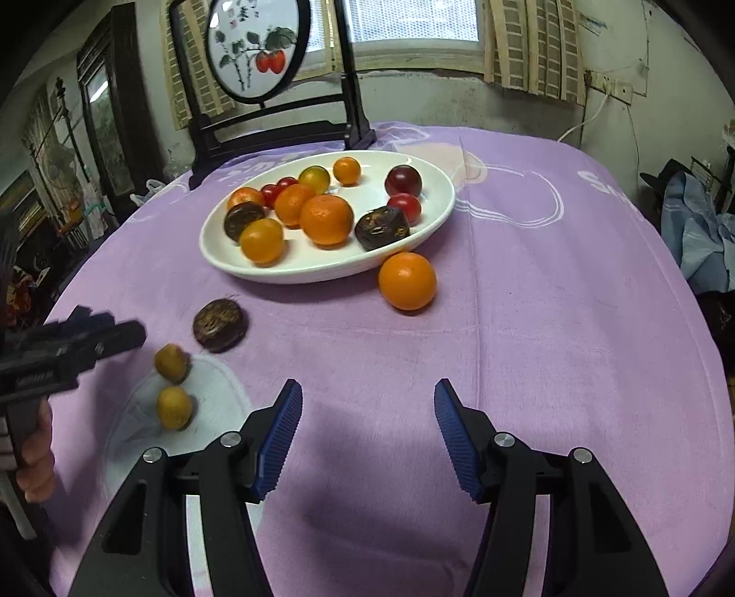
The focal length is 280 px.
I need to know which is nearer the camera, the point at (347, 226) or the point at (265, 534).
the point at (265, 534)

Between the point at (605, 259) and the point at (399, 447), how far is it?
0.246 m

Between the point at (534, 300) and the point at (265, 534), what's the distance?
0.224 m

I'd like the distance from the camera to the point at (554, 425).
0.123 m

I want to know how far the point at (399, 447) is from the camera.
0.134 m

